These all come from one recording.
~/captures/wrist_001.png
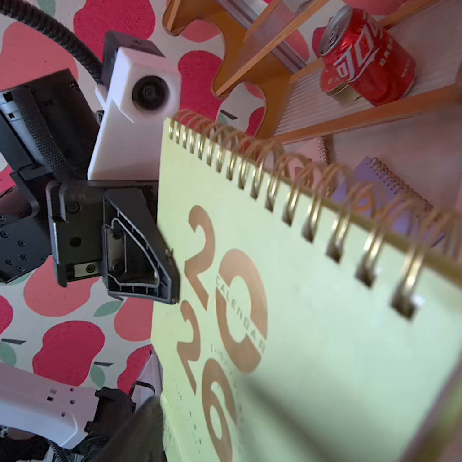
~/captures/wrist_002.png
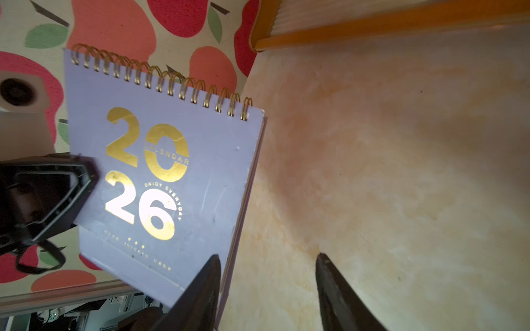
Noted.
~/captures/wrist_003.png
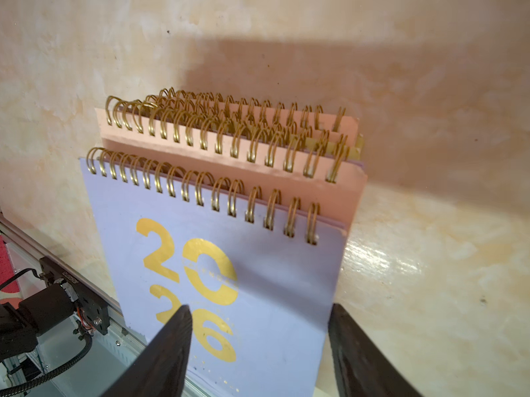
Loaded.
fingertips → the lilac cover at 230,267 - 1.0 inches
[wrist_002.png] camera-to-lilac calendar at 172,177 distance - 5.7 inches
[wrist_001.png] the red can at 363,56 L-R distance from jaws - right by 4.8 inches
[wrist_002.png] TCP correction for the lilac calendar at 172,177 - left by 2.9 inches, then up by 0.5 inches
